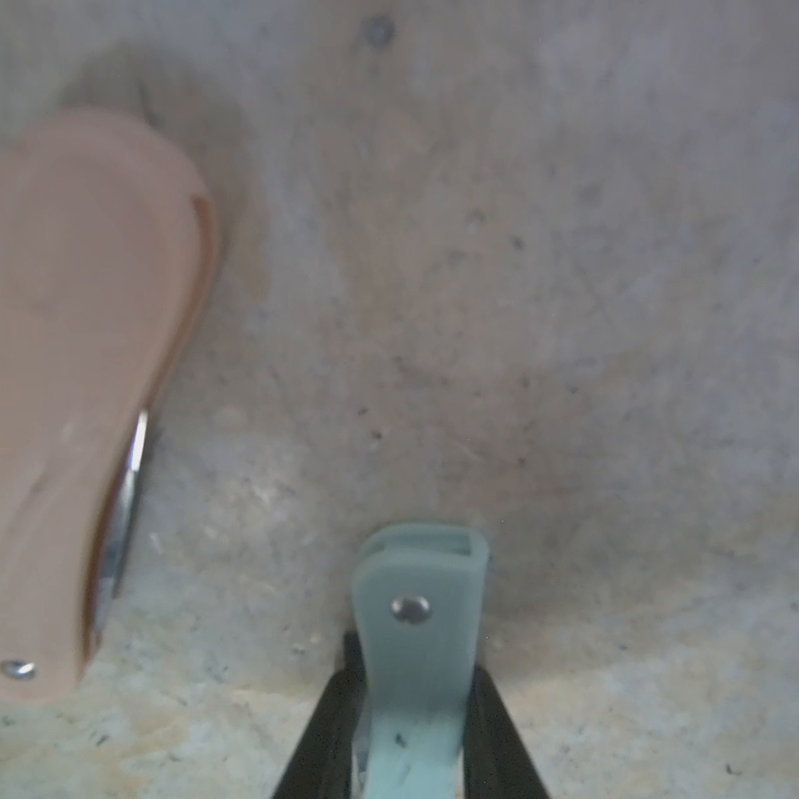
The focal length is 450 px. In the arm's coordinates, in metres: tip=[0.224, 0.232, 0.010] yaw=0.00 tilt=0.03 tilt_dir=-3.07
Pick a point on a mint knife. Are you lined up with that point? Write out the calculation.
Mint knife: at (422, 588)
Going straight down, the gripper lands at: (416, 675)
Offset right in the image: about 0.001 m
Offset up in the image: about 0.030 m
Image right, in the arm's axes = (cos(yaw), sin(yaw)) = (cos(0.00), sin(0.00)) = (1.000, 0.000)
Image up, in the arm's axes = (-sin(yaw), cos(yaw)) = (0.000, 1.000)
Move = offset right * image right + offset up * image up = 0.001 * (1.000, 0.000) + 0.030 * (0.000, 1.000) = (0.001, 0.030) m
New position = tip + move = (0.224, 0.232) + (0.001, 0.030) = (0.225, 0.262) m
Length of the move = sqrt(0.001^2 + 0.030^2) = 0.030 m
Lined up (within 0.02 m)? 0.030 >= 0.02, so no
